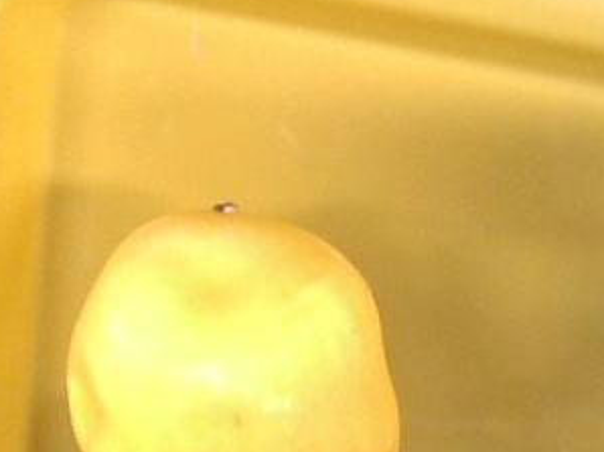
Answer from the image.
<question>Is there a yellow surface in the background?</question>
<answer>Yes, there is.</answer>
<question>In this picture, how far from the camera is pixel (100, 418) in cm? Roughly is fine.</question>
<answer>about 13 cm</answer>
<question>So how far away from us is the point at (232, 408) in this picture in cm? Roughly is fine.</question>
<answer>about 12 cm</answer>
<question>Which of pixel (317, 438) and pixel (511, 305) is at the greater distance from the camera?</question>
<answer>pixel (511, 305)</answer>
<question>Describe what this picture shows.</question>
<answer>A rounded, lumpy yellow object with a small dark spot at its top edge sits against a plain yellow surface with raised edges.</answer>
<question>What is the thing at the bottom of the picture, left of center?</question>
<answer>It is a shiny, rounded object that looks like a piece of fruit or a vegetable, though I can't tell which kind.</answer>
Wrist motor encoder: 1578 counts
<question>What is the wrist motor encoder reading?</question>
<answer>The wrist motor encoder reads 1578 counts.</answer>
